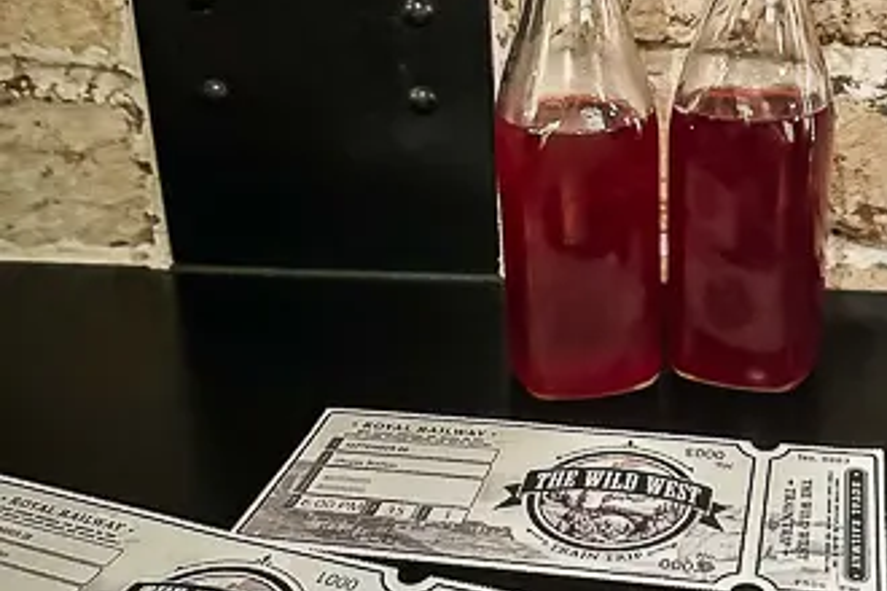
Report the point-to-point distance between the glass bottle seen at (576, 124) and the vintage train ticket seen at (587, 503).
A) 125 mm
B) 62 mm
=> A) 125 mm
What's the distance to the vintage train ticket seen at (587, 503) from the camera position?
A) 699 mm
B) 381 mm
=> A) 699 mm
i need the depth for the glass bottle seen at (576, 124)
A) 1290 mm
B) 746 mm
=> B) 746 mm
